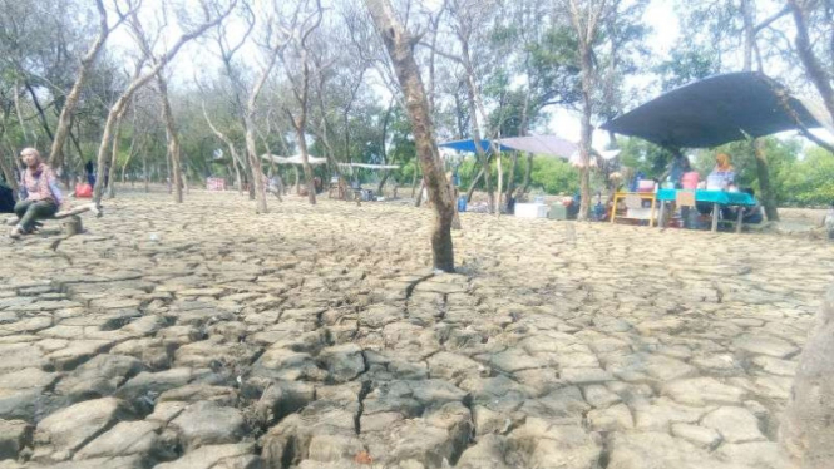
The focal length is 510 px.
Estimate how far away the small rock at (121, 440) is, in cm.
203.1
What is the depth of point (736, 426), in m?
2.311
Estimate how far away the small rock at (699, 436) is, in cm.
222.5
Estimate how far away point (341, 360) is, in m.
2.961
